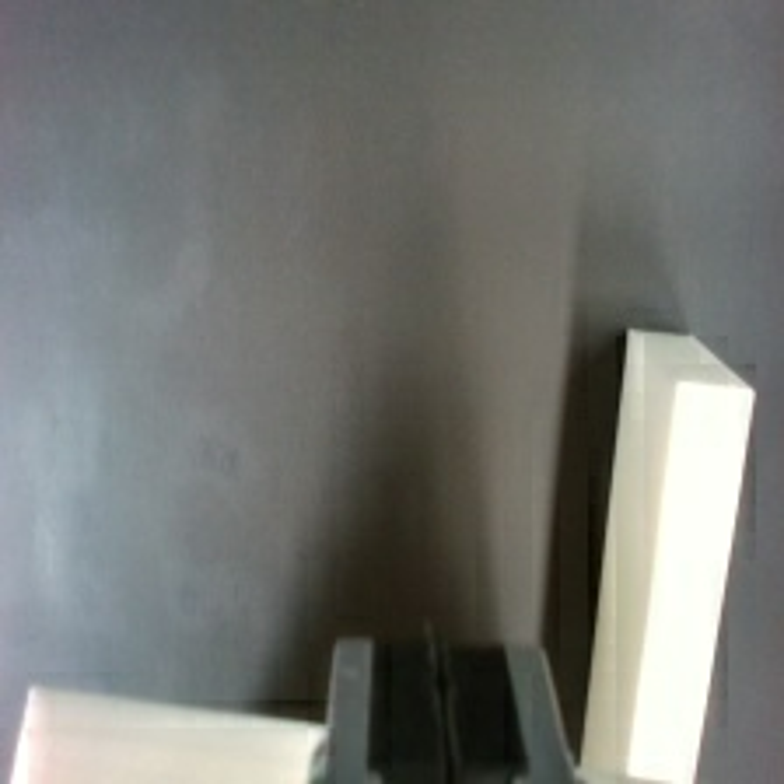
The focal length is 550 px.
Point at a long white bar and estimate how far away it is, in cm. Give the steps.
Position in the image: (684, 418)
Endpoints: (607, 552), (726, 564)
Size in the image = sqrt((726 - 607)**2 + (564 - 552)**2) = 120 px
Real size ~ 3.3 cm
Depth = focal length * real size / size in the image = 550 * 3.3 / 120 = 15.1 cm
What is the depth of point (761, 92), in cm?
15.8
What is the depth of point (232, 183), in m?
0.157
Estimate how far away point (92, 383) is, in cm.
16.6
